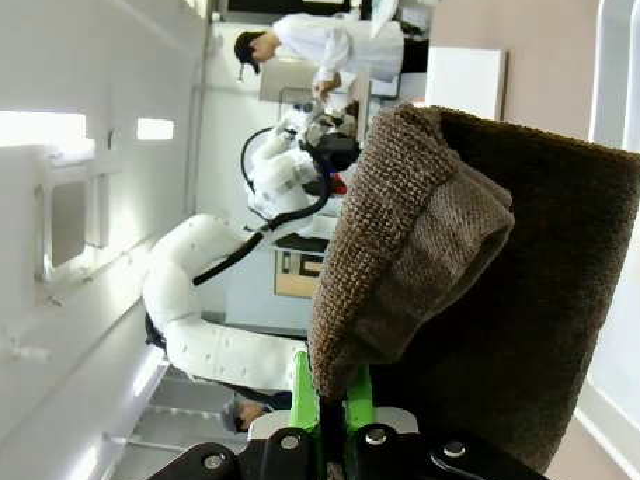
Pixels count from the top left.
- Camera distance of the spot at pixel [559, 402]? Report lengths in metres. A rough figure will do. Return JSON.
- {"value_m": 0.13}
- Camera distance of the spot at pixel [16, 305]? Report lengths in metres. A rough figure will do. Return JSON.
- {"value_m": 2.46}
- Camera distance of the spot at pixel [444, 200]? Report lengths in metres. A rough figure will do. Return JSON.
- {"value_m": 0.10}
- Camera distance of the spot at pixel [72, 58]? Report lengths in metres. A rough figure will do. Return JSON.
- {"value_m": 2.88}
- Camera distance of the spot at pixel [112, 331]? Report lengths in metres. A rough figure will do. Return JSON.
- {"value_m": 3.86}
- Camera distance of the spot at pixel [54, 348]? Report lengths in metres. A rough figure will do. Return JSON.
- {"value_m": 2.88}
